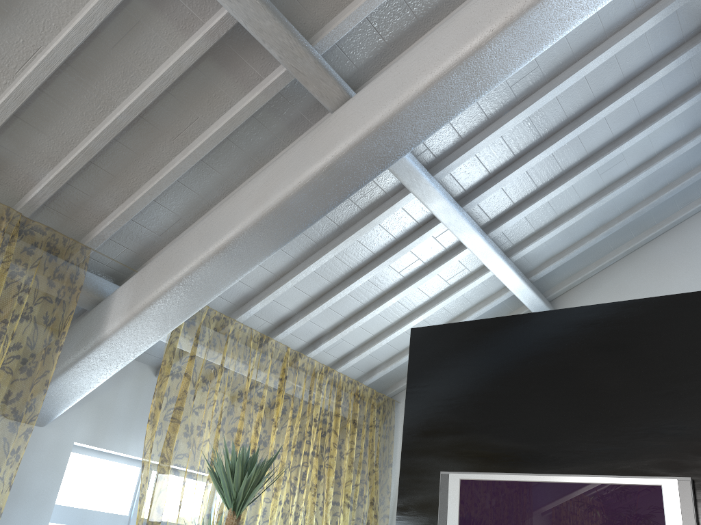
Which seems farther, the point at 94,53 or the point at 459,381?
the point at 459,381

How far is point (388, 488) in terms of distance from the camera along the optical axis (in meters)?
12.8

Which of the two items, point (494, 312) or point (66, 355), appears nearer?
point (66, 355)

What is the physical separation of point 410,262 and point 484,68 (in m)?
2.07

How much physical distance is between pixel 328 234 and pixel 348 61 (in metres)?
1.32

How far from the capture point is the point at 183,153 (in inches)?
135

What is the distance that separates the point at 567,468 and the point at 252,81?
2691 millimetres

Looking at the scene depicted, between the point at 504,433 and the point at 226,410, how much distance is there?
7666 millimetres

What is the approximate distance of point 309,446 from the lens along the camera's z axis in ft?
39.0

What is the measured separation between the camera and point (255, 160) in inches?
143

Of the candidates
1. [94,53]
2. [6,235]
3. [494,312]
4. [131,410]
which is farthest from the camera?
[6,235]

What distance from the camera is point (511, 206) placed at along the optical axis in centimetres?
455

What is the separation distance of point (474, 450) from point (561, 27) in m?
2.37

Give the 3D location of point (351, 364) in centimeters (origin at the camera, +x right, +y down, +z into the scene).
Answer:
(1, 92, 548)

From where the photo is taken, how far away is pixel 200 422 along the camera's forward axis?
10125 mm

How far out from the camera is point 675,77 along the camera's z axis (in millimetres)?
4018

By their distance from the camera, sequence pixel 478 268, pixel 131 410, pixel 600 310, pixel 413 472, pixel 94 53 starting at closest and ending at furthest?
pixel 94 53 → pixel 600 310 → pixel 413 472 → pixel 131 410 → pixel 478 268

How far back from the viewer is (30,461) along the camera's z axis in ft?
13.0

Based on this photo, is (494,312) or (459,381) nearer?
(459,381)

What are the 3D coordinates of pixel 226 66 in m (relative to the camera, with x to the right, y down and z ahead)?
(-0.64, -1.02, 3.15)

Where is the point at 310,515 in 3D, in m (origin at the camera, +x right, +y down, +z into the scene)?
(-1.09, 6.88, 16.48)

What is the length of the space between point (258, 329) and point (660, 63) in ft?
11.2

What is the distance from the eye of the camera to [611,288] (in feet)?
17.4
